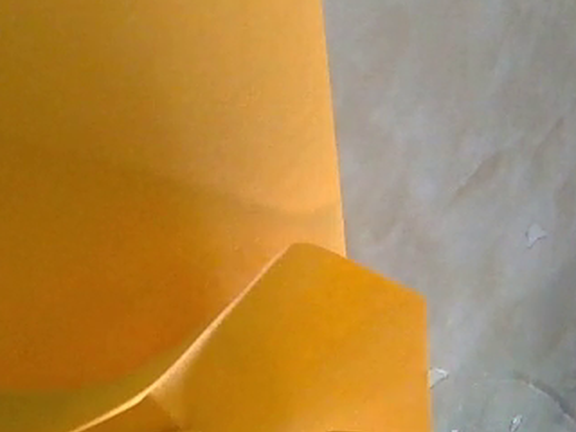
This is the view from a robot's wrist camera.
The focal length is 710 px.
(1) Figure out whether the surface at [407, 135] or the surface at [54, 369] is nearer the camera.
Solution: surface at [54, 369]
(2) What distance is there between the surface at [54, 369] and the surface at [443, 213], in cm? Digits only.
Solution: 8.9
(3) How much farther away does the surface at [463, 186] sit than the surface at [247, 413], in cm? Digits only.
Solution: 4.6
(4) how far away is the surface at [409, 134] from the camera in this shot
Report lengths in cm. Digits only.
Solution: 12.1
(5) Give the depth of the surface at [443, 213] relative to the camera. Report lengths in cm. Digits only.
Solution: 14.1
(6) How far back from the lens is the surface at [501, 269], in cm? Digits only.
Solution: 17.6
